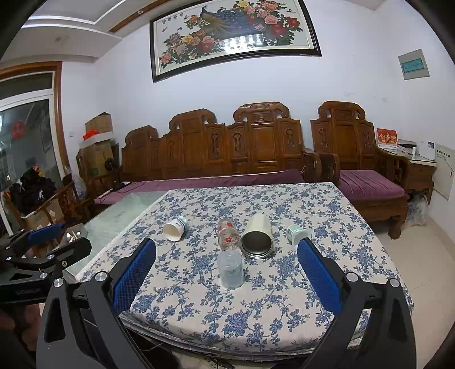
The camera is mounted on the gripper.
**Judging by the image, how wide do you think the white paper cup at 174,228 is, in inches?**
About 3.6 inches.

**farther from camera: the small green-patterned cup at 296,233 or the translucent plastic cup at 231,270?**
The small green-patterned cup.

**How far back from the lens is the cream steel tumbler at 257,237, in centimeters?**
About 47.4 centimeters.

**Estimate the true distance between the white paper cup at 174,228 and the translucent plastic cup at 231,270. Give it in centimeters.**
About 29.0 centimeters.

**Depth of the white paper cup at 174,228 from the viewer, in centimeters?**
About 56.4 centimeters.

